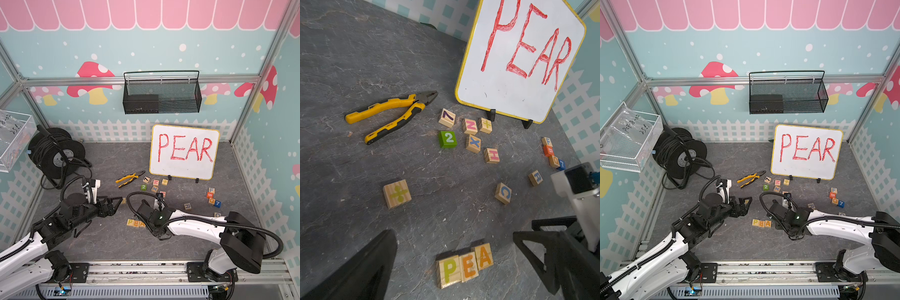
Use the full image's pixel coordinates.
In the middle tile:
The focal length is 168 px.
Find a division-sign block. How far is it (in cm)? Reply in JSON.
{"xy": [397, 193], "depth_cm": 23.5}
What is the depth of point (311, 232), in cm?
18.3
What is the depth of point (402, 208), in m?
0.242
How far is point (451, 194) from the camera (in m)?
0.294
